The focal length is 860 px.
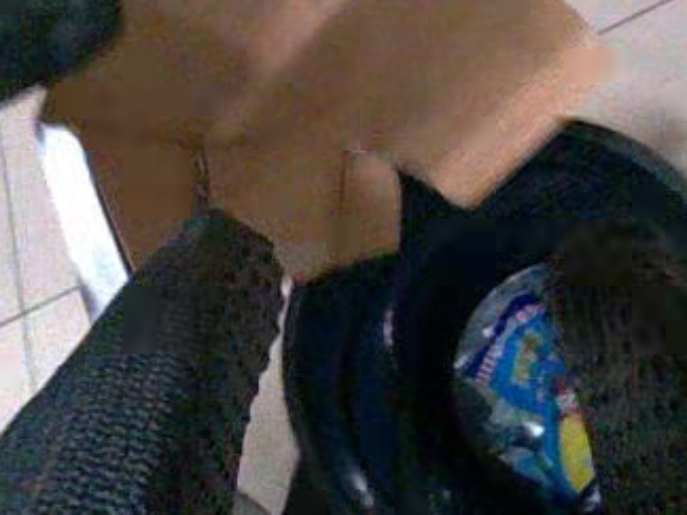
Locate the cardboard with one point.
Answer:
[316,79]

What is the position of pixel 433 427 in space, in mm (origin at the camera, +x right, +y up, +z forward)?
(67, -125, 653)

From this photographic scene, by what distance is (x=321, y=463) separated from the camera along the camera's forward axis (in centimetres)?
52.8

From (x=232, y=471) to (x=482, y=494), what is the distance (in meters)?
0.595

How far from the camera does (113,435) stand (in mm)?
64

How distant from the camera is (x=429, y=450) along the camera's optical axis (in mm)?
641

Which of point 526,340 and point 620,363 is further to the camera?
point 526,340

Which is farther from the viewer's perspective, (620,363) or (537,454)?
(537,454)

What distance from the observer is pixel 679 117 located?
66.1 centimetres

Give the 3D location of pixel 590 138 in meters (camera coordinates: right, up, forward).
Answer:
(0.127, 0.061, 0.438)

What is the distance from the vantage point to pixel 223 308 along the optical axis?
3.19 inches

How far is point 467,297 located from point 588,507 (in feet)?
0.566

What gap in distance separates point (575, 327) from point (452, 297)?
0.583 meters

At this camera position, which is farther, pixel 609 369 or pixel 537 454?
pixel 537 454

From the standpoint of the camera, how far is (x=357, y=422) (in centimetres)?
59.6

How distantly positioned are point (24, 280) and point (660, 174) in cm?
68.5

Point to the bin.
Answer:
(679, 246)

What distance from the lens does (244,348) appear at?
0.084 m

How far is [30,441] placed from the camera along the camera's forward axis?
0.211 ft
